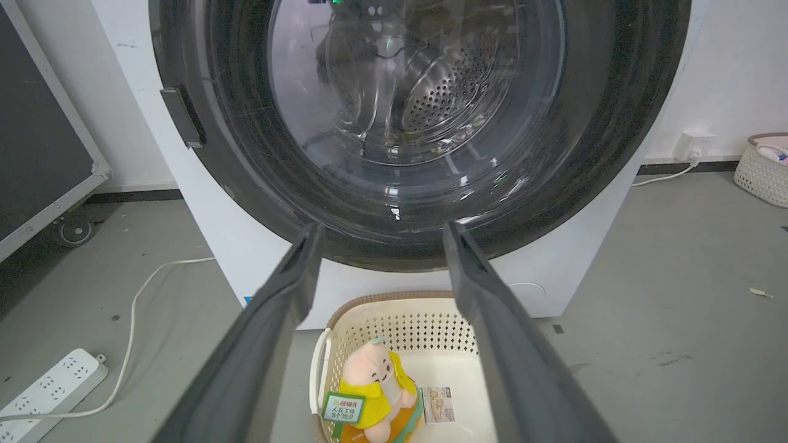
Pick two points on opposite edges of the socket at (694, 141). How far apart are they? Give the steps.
Physical size ≈ 10.4 cm
Endpoints: (685, 161), (700, 130)
Size in the image = √((700 - 685)² + (161 - 130)²) = 34 px
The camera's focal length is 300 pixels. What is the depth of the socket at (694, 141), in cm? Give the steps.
Distance from the camera = focal length · physical size / size in the image = 300 · 10.4 / 34 = 91.8 cm
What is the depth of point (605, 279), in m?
0.688
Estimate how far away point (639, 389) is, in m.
0.498
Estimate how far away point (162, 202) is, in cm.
105.8
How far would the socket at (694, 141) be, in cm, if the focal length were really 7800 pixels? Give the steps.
Distance from the camera = focal length · physical size / size in the image = 7800 · 10.4 / 34 = 2385.9 cm
